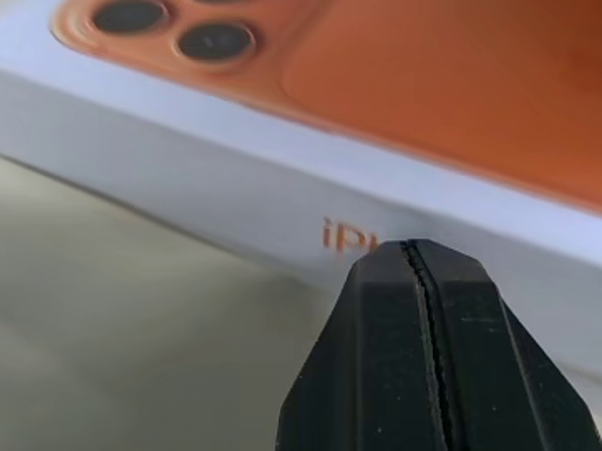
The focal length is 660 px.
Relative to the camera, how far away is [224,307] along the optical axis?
0.122 meters

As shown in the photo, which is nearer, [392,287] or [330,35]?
[392,287]

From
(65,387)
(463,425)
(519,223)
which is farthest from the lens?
(65,387)

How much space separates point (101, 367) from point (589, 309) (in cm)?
7.9

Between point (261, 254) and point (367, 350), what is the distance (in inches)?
2.33

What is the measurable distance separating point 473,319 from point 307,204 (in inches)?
1.57

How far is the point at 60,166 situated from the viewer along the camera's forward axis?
131 mm

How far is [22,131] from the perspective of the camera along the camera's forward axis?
12.7 centimetres

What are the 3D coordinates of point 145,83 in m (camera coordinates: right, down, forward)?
(-0.026, -0.024, 0.110)

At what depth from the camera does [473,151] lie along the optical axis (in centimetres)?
9.7

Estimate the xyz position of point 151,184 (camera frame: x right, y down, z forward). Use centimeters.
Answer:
(-2.7, -0.7, 12.0)

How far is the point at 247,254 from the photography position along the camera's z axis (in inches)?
4.90

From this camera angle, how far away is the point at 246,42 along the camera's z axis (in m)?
0.116

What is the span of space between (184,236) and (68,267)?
22 millimetres

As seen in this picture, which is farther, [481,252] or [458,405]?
[481,252]

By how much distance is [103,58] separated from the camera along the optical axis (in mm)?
115

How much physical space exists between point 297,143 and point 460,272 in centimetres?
3.4

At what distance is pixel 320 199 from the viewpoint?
0.326 ft

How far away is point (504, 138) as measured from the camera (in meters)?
0.098

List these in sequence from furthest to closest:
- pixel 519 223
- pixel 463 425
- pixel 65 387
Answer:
pixel 65 387 → pixel 519 223 → pixel 463 425

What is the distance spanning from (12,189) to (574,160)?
0.106m

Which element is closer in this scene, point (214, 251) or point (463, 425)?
point (463, 425)

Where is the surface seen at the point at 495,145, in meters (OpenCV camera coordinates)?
(0.030, -0.012, 0.097)
